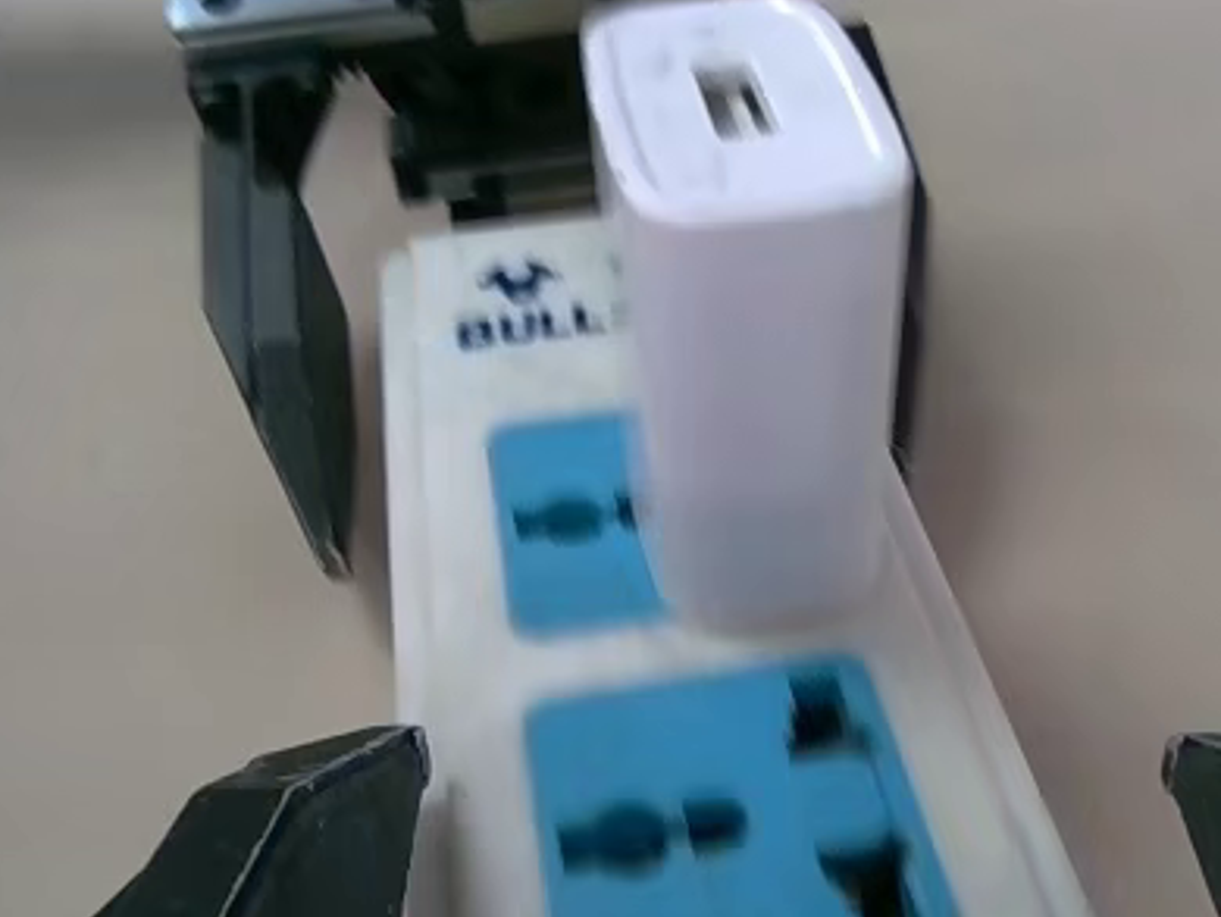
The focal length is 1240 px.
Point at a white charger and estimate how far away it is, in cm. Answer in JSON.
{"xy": [752, 154], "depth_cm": 10.5}
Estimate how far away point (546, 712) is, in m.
0.120
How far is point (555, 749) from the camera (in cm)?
11.7
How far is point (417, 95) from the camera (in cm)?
19.5
